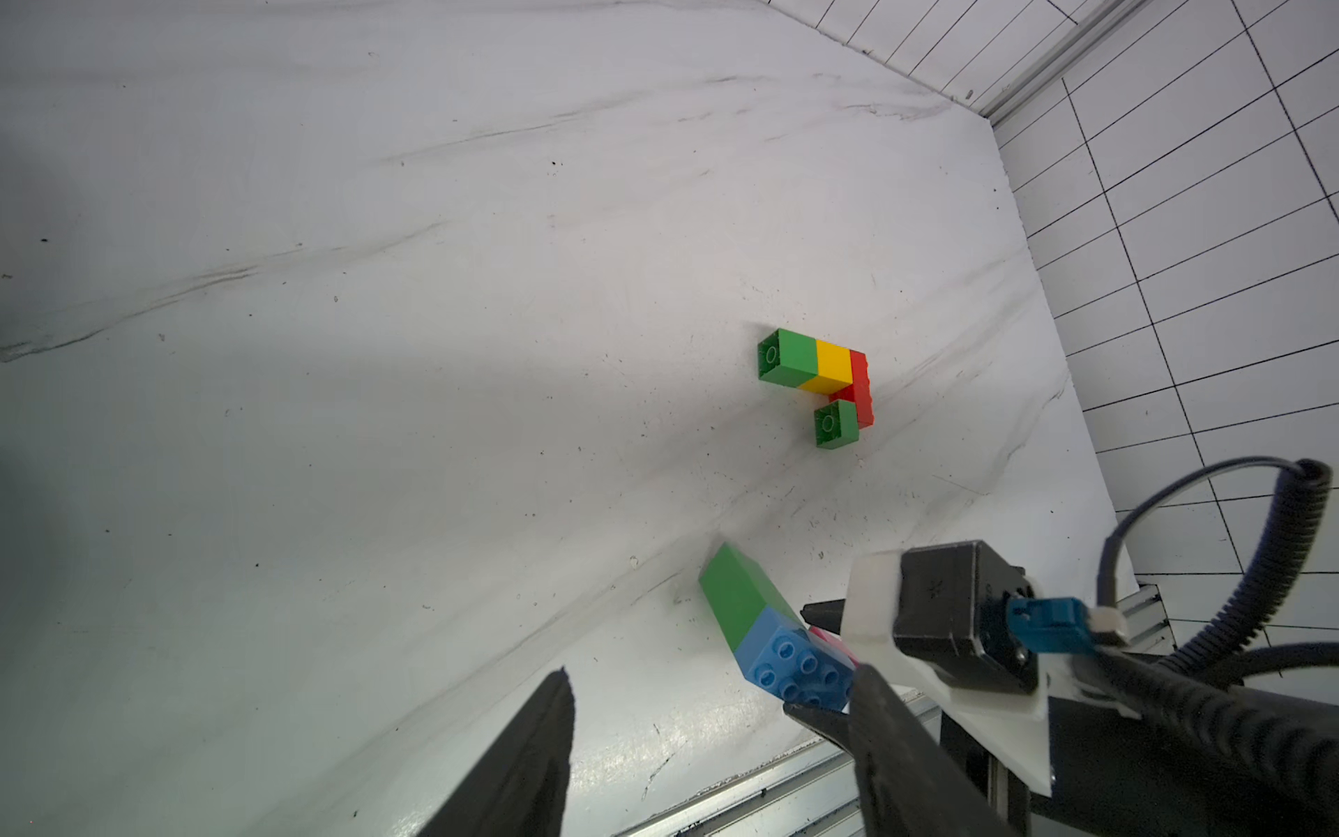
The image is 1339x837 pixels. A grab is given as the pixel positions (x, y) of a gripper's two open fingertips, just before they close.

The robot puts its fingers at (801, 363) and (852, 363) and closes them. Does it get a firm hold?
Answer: No

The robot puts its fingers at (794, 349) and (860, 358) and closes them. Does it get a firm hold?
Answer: No

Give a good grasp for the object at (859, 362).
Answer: [[799, 423], [872, 437]]

